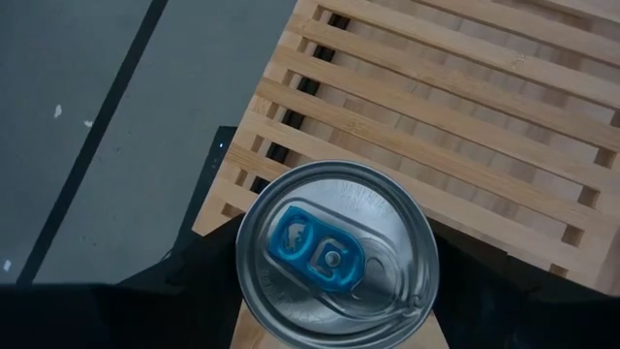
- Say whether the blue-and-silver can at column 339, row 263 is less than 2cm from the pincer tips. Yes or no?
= No
